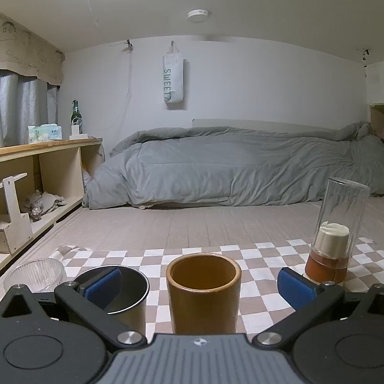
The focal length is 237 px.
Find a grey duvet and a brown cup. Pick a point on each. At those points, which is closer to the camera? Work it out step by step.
Grey duvet: at (248, 167), depth: about 106.7 cm
Brown cup: at (203, 295), depth: about 18.2 cm
Compare the depths: 18.2 < 106.7
Closer: brown cup
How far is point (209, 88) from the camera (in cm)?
125.8
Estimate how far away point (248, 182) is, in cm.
104.3
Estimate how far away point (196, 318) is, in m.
0.190
